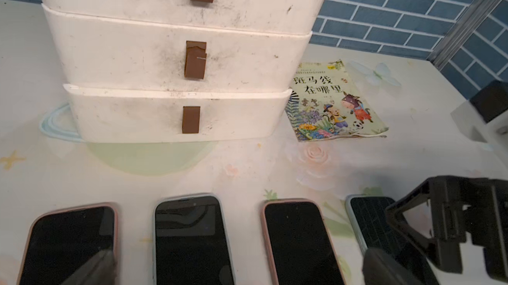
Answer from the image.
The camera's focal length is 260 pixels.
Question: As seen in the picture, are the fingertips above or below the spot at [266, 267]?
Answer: Above.

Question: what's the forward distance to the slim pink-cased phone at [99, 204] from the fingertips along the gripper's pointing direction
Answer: Around 5.1 in.

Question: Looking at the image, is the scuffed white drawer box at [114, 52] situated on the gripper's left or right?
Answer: Left.

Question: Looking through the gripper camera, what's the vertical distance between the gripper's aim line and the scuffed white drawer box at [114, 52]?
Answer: 0.7 in up.

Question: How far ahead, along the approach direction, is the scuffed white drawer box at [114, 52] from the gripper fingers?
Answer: Around 7.4 in.

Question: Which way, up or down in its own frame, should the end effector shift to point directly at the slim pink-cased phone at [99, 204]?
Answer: Down.

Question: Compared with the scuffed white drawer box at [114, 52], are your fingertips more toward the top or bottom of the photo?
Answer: Bottom.

